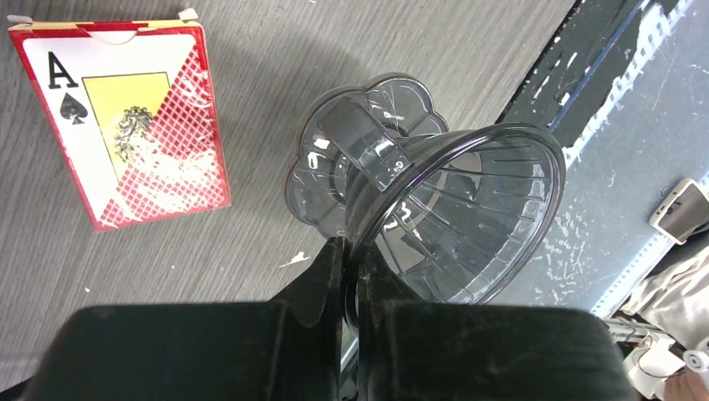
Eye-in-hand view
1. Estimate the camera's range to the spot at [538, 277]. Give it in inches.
17.9in
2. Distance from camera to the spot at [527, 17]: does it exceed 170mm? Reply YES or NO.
YES
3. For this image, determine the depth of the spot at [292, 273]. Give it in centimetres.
27.1cm
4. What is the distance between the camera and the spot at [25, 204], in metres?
0.173m
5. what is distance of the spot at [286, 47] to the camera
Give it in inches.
7.6in
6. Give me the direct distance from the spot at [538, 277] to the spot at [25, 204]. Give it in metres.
0.492m
